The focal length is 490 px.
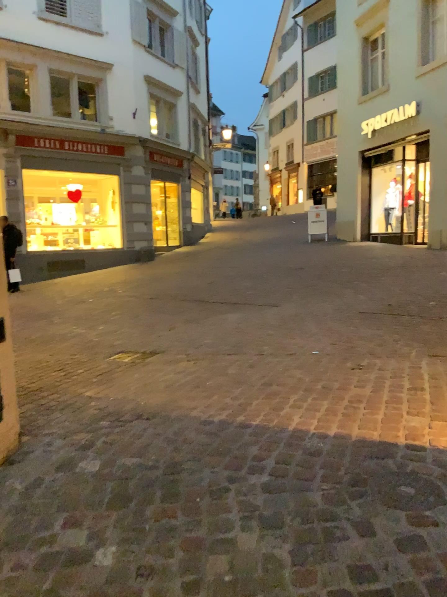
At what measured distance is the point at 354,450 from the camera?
2.41 metres

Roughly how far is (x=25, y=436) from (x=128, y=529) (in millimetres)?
1195

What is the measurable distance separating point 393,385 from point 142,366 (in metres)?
2.11

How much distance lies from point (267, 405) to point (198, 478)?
36.2 inches

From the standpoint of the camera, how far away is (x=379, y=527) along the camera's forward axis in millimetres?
1828

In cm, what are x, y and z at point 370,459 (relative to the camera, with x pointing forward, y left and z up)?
(230, -69, -78)

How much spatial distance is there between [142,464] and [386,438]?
1.24 m

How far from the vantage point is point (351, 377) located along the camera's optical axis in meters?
3.53

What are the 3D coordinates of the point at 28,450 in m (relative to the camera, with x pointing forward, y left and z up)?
(2.66, 1.05, -0.85)

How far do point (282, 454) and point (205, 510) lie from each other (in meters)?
0.55

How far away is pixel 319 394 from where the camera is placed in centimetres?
324

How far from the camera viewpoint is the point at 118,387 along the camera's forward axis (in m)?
3.74

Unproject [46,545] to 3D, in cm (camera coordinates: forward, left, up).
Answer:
(185, 66, -95)

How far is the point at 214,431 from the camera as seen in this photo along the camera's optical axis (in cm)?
277

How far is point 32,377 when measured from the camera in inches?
163

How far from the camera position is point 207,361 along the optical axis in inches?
171

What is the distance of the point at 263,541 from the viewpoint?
1.80 metres
